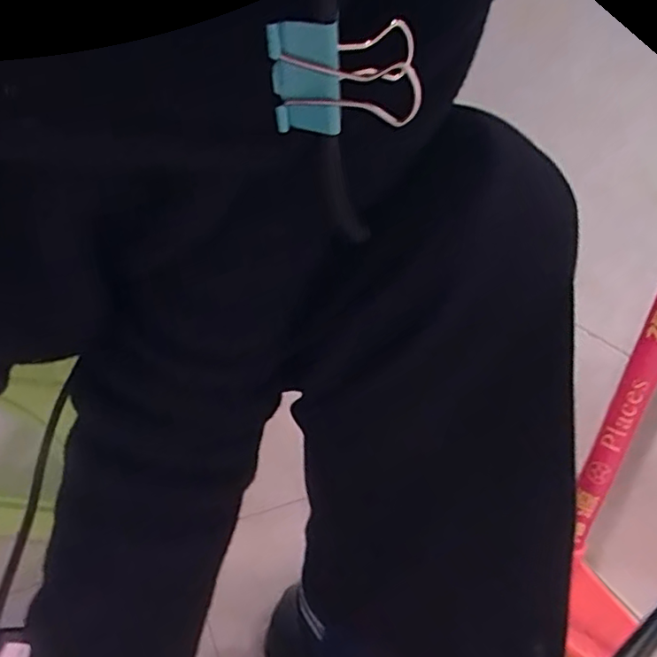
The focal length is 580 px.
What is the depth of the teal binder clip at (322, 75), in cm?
14.0
